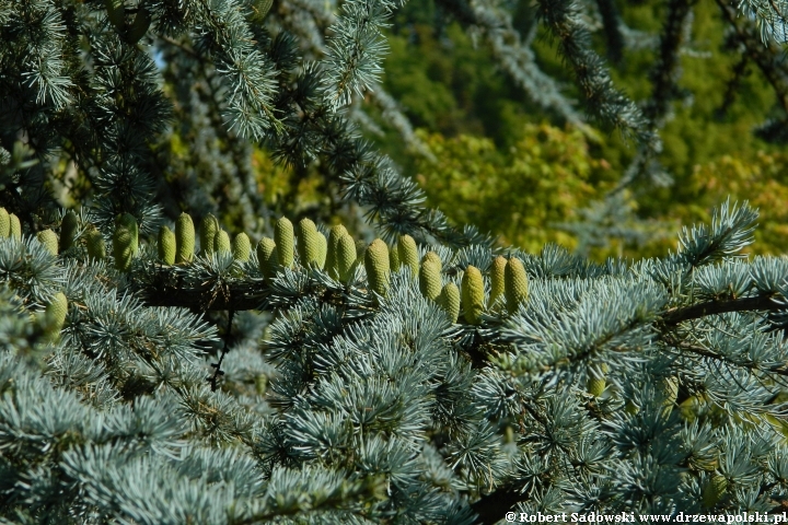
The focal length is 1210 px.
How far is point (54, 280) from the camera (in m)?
1.356
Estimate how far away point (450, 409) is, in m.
1.339
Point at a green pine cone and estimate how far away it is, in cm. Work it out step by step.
Position in the image: (378, 266)
Edge pixels: (375, 238), (379, 294)
Apparent size = sqrt((379 - 375)^2 + (294 - 238)^2) = 56 px
Real size: about 6.5 cm
Distance = focal length * real size / apparent size = 1210 * 6.5 / 56 = 140.4 cm
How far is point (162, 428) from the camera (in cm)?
115.2
